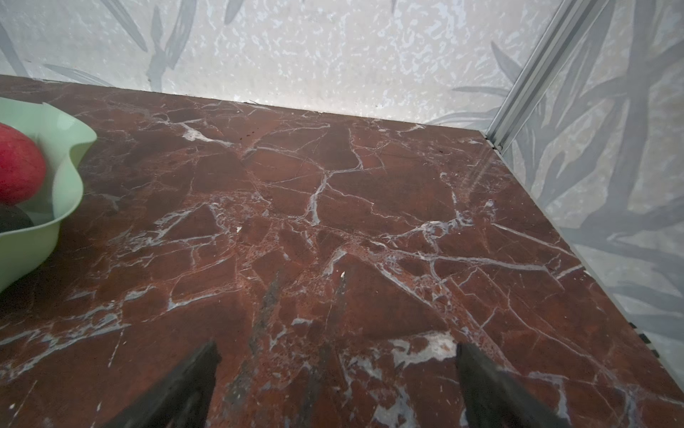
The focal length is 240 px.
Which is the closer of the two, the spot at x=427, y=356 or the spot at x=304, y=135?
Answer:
spot at x=427, y=356
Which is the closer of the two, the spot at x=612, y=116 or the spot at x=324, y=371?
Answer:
spot at x=324, y=371
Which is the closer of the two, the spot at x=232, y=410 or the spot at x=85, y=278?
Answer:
spot at x=232, y=410
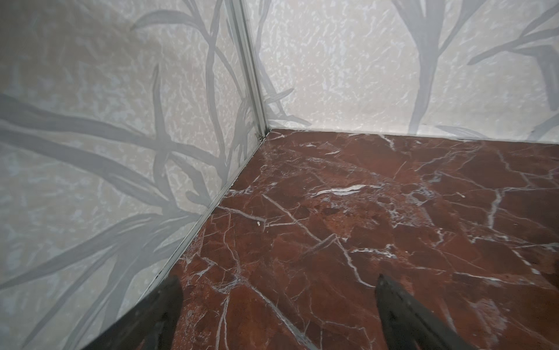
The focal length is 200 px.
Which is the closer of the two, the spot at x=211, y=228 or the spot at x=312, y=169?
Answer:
spot at x=211, y=228
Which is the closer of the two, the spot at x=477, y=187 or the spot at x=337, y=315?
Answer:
spot at x=337, y=315
